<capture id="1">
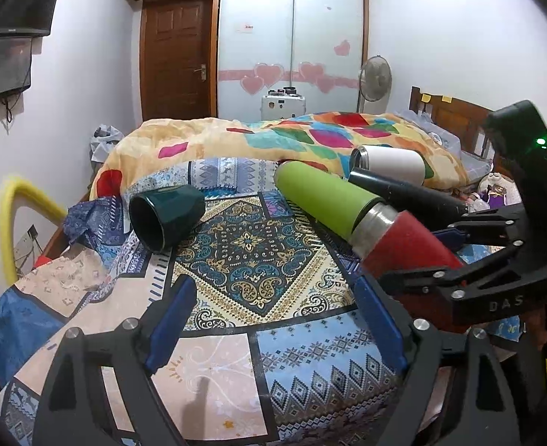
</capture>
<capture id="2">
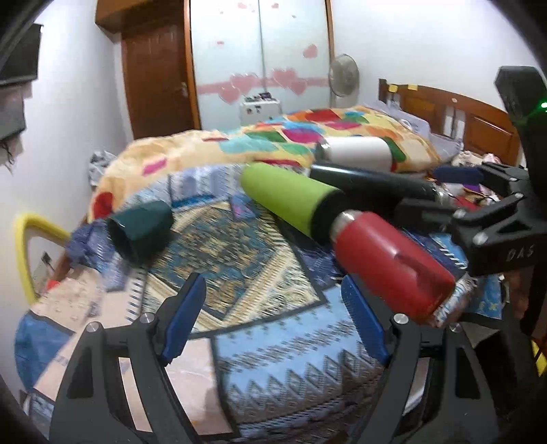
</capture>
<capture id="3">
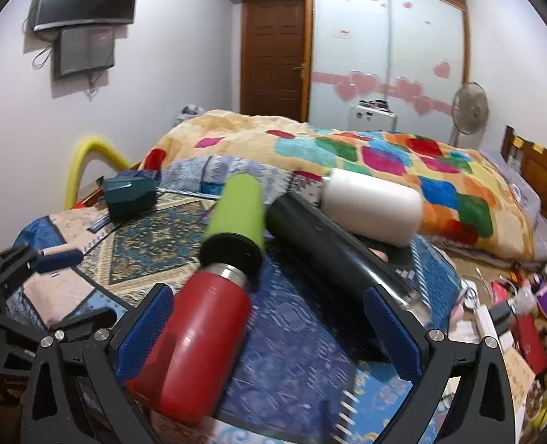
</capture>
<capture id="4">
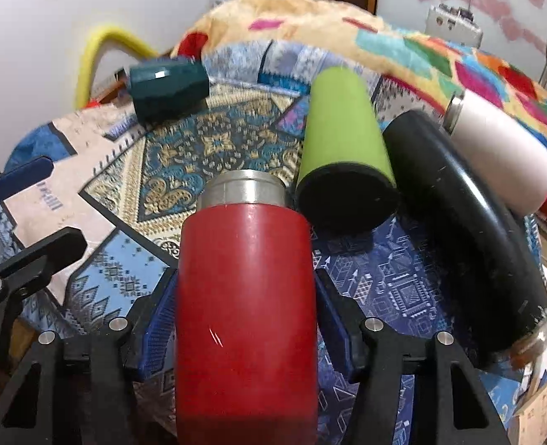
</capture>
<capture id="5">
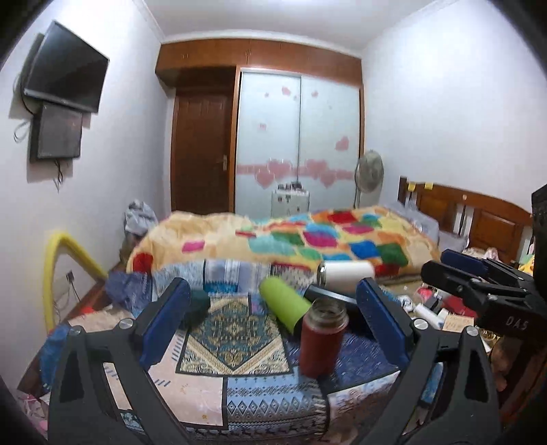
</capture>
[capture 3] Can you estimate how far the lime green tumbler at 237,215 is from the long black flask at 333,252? about 10.2 cm
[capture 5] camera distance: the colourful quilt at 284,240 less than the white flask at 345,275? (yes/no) no
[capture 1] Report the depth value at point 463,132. about 98.9 cm
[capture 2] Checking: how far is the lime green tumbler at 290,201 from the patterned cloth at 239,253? about 8.3 cm
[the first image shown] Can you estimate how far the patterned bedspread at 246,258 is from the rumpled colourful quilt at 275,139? about 49.4 cm
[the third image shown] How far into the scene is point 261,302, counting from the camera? about 21.2 cm
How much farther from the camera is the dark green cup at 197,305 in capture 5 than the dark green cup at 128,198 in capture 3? 6.6 cm
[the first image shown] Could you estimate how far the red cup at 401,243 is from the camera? about 15.1 cm
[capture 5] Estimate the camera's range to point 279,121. about 214.5 cm
